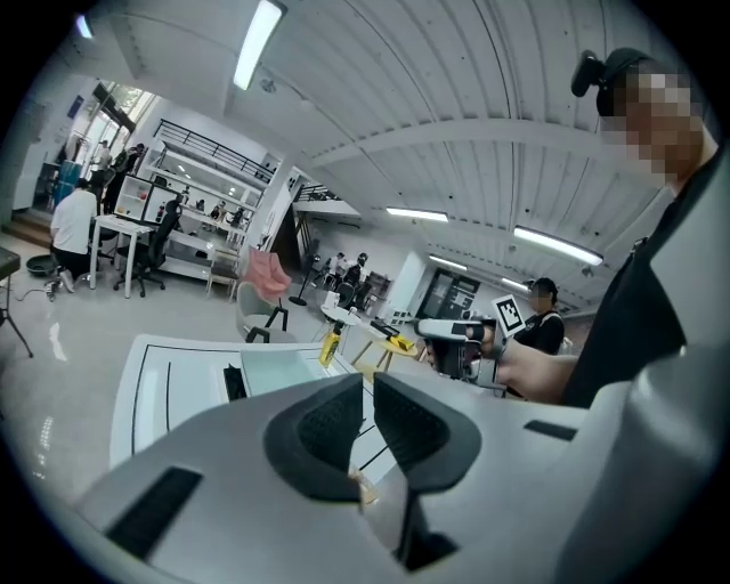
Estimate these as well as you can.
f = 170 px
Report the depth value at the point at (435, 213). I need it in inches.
about 96.0 in
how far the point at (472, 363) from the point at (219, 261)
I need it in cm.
about 299.8 cm
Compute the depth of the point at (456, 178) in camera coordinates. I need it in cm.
about 195.8 cm
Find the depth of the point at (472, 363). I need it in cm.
about 23.8 cm
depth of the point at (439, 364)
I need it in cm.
about 29.4 cm
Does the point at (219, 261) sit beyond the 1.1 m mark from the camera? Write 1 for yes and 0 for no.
1
